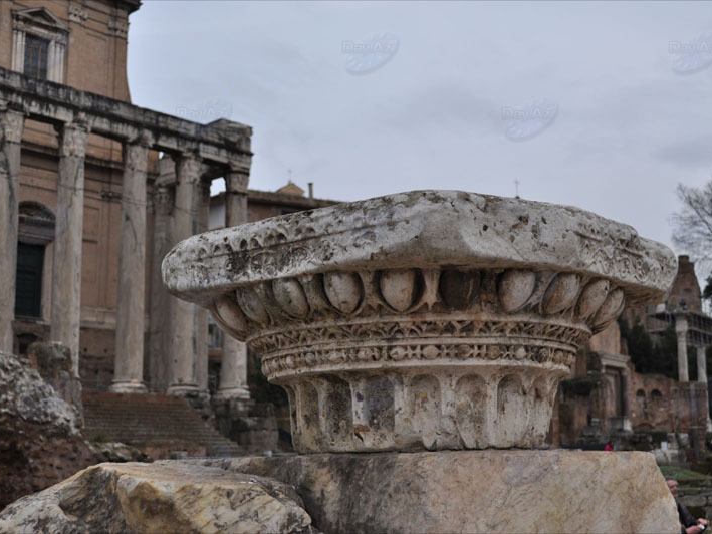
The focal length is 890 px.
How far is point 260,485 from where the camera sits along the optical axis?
2.74 m

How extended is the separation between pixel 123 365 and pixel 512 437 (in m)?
21.4

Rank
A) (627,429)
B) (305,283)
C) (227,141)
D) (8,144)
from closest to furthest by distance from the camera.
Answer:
(305,283), (8,144), (227,141), (627,429)

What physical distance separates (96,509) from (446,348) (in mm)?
1219

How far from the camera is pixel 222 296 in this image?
10.8 ft

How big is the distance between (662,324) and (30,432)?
187 ft

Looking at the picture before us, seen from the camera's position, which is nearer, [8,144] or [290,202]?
[8,144]

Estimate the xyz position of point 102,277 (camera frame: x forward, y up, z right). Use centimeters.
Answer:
(2809, -33, -798)

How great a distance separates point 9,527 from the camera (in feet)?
9.33

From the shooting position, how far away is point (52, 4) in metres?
28.3

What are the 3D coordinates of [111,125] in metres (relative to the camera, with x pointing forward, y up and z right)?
(23.41, 3.71, -6.41)

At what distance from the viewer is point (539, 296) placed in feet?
9.58

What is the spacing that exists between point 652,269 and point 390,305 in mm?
1090

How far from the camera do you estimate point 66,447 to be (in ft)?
19.1

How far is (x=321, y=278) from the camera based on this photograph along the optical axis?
2.92 m

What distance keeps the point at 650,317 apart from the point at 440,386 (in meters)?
58.8

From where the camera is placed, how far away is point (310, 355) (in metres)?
3.11

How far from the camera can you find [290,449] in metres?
27.0

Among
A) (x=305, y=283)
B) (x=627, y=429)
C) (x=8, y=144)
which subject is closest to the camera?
(x=305, y=283)

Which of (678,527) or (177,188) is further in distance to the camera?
(177,188)

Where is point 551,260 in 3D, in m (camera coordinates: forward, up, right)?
(2.81, 0.02, 0.62)

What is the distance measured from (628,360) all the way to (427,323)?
44278 millimetres
